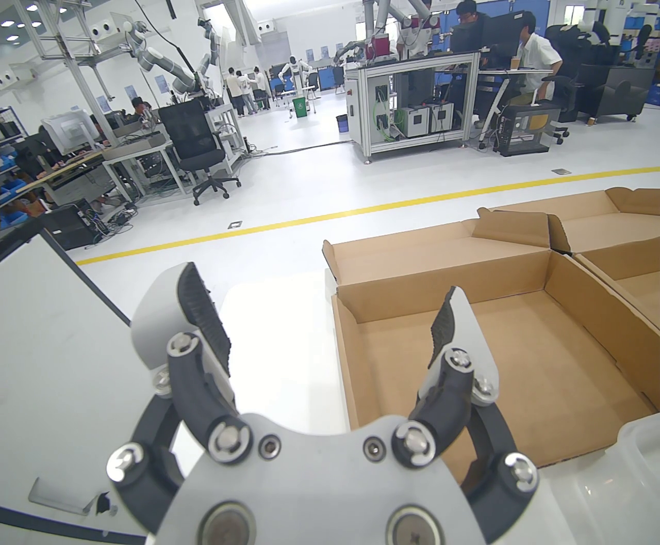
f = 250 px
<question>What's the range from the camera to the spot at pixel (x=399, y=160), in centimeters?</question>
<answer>282.1 centimeters, roughly.</answer>
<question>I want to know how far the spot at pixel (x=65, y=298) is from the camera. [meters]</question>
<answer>The spot at pixel (x=65, y=298) sits about 0.431 meters away.</answer>
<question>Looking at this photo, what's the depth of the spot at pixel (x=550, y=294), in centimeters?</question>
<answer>I'd estimate 34.2 centimeters.</answer>
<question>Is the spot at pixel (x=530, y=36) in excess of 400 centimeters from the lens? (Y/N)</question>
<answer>N</answer>
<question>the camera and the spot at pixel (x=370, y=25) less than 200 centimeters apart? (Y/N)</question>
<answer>N</answer>
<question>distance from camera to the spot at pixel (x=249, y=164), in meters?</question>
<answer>3.780 meters from the camera.</answer>
